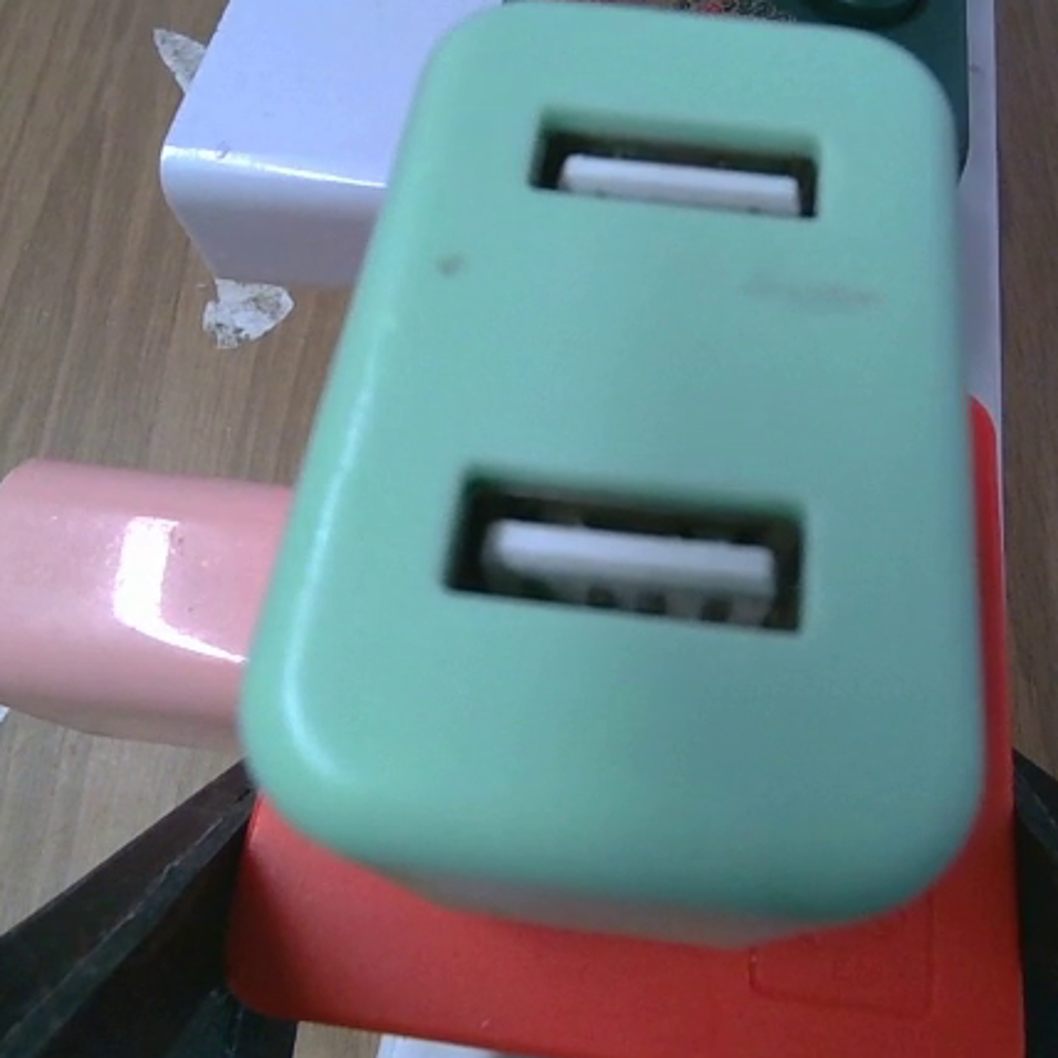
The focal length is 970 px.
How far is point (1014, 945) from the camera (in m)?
0.069
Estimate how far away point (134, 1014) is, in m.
0.062
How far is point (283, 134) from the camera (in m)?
0.136
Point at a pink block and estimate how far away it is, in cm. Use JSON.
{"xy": [102, 614], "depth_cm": 9.7}
